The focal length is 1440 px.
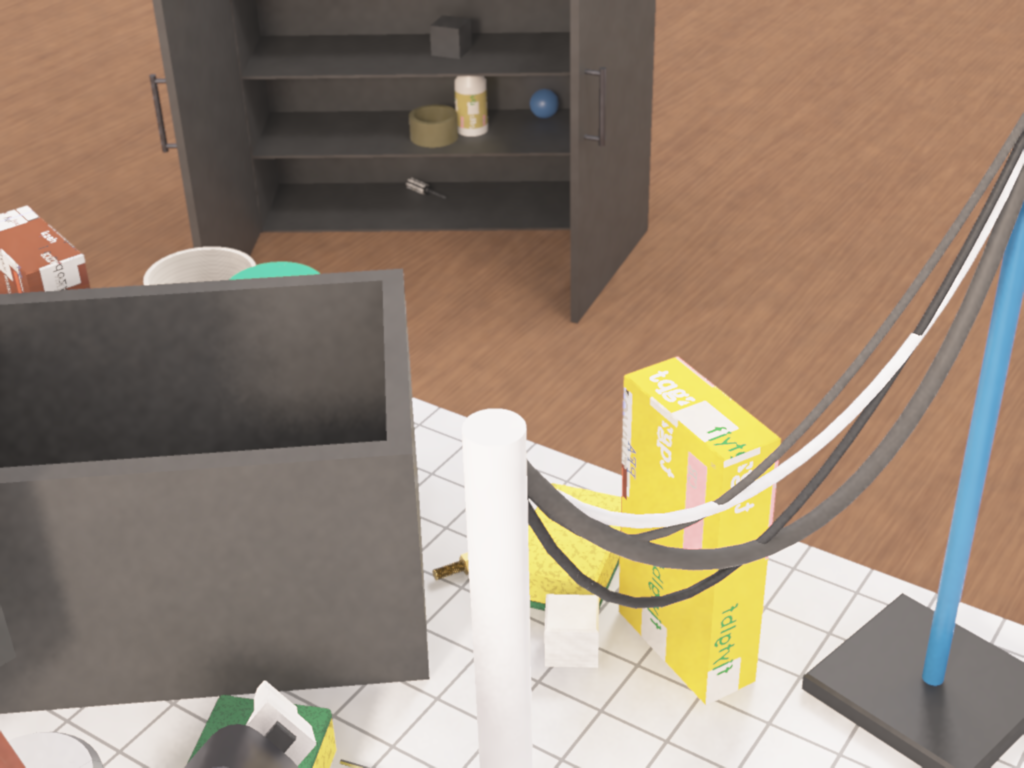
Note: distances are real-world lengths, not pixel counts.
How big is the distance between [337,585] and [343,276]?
214mm

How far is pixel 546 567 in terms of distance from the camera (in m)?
0.900

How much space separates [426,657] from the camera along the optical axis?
0.857m

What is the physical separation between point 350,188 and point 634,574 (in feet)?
7.392

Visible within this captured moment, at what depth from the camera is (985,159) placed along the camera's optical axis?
308.4 cm

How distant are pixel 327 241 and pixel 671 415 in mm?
2140

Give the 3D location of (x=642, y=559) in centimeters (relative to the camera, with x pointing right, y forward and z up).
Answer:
(4.9, 54.4, -6.6)

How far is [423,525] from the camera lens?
3.237ft

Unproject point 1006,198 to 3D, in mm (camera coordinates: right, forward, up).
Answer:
(220, 643, 83)

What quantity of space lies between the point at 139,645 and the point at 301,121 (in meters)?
2.206

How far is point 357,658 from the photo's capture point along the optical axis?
33.57 inches

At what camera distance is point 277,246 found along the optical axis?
283.6 cm

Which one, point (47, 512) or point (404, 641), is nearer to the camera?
point (47, 512)

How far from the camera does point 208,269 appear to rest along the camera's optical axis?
1128 mm

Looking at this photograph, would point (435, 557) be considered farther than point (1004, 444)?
No

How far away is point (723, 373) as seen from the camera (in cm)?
243.5
